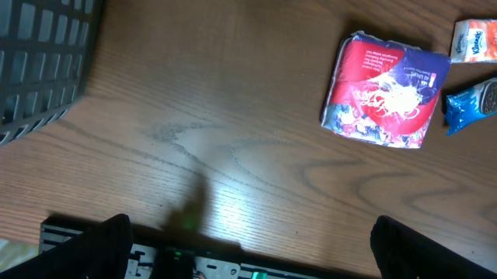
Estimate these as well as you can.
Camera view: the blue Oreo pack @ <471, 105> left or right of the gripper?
right
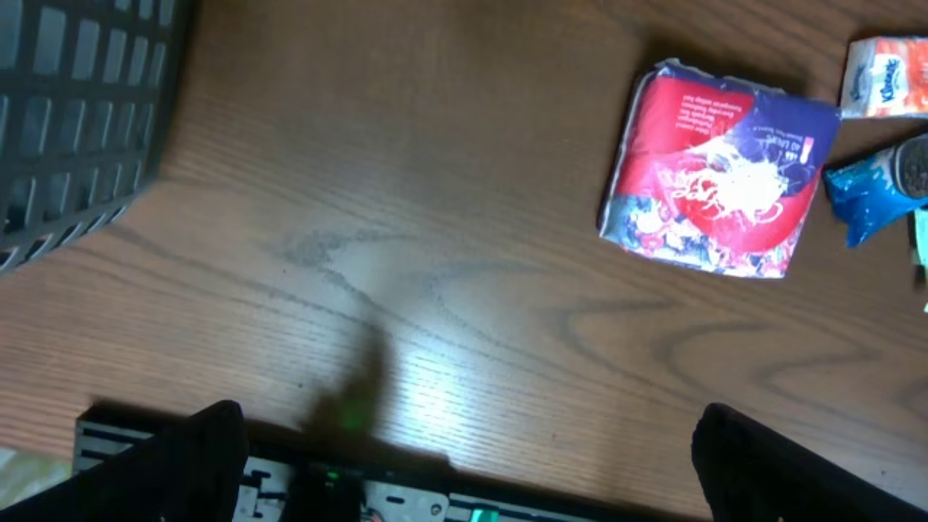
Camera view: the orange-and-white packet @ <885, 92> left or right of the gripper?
right
